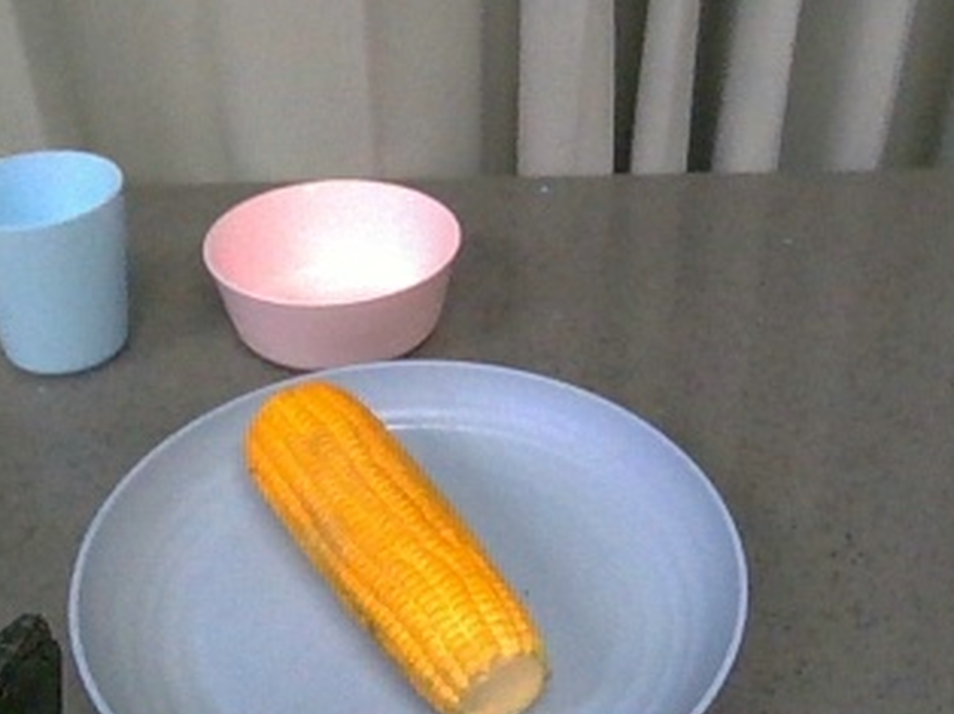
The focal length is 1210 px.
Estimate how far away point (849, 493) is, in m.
0.477
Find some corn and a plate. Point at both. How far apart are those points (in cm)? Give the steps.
Corn: at (338, 478), depth ≈ 41.0 cm
Plate: at (229, 669), depth ≈ 39.6 cm
Difference in the image plane ≈ 7.0 cm
Depth difference = 41.0 - 39.6 = 1.4 cm
Distance = √(difference in the image plane² + depth difference²) = √(7.0² + 1.4²) = 7.1 cm
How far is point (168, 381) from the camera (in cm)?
54.7
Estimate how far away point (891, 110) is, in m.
0.732
